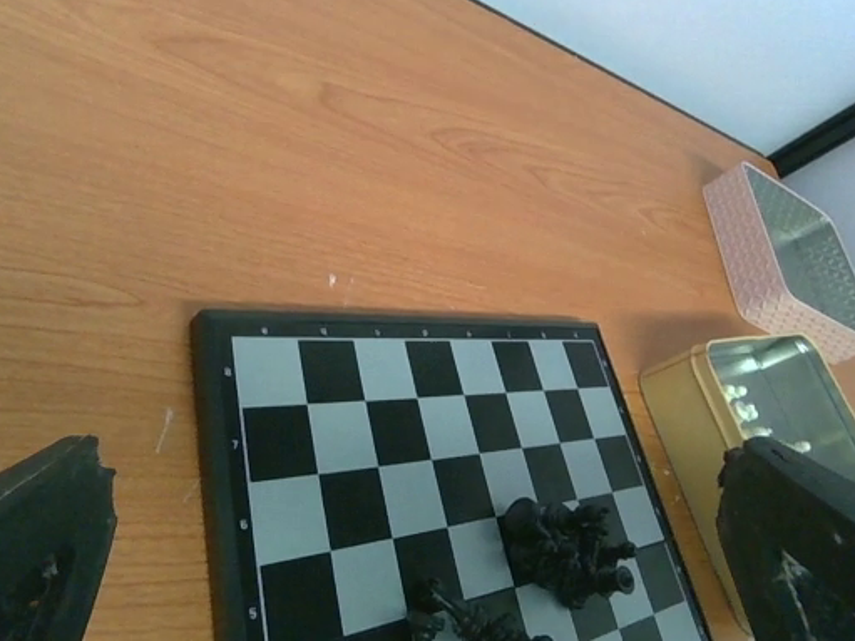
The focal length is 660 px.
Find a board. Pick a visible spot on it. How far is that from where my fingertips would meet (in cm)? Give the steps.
Where the fingertips would meet: at (417, 480), depth ≈ 9.5 cm
Board: at (370, 444), depth ≈ 30.8 cm
Forward = object depth − fingertip depth = 30.8 − 9.5 = 21.3 cm
Right of the fingertips ≈ -1.9 cm
Down from the fingertips ≈ 6.1 cm
Distance = √(forward² + right² + down²) = √(21.3² + (-1.9)² + 6.1²) = 22.2 cm
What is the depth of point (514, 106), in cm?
57.1
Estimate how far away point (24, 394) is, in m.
0.25
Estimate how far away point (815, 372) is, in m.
0.54
